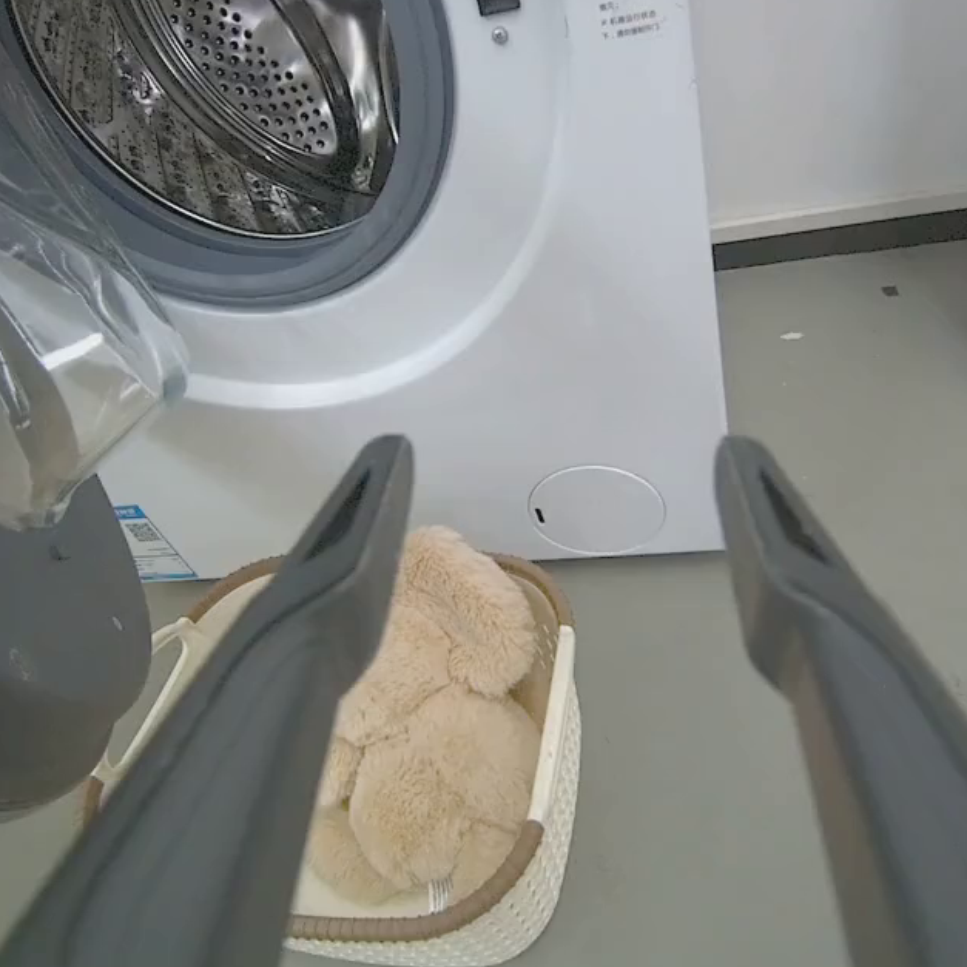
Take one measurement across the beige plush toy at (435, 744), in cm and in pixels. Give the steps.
Physical size ≈ 21.4 cm
Edges: (403, 891), (479, 552)
Apparent size = √((479 - 403)² + (891 - 552)²) = 347 px
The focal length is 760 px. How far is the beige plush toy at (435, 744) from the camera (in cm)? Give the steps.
Distance from the camera = focal length · physical size / apparent size = 760 · 21.4 / 347 = 46.9 cm
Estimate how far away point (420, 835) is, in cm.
45.9
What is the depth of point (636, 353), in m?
0.522
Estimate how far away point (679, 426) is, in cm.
56.3
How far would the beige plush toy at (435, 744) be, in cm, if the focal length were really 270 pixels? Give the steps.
Distance from the camera = focal length · physical size / apparent size = 270 · 21.4 / 347 = 16.7 cm
